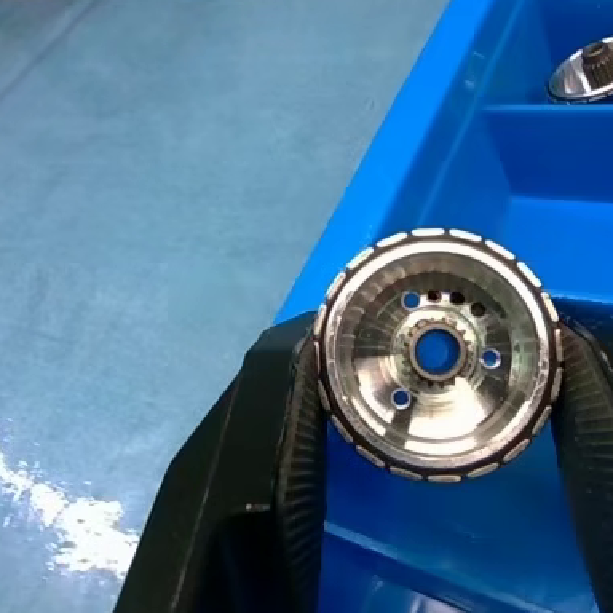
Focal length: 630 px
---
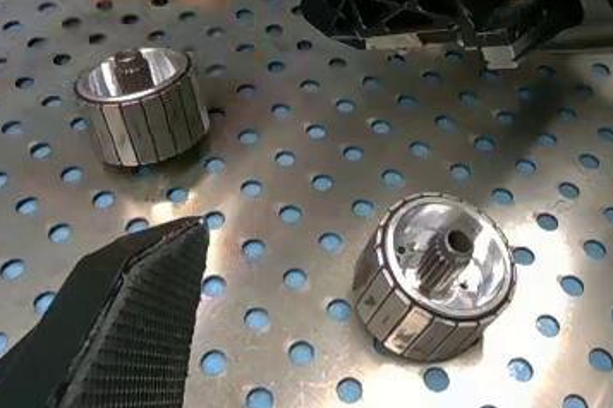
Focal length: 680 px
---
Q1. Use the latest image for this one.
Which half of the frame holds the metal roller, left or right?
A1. Left.

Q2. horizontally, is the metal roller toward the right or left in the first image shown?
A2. Right.

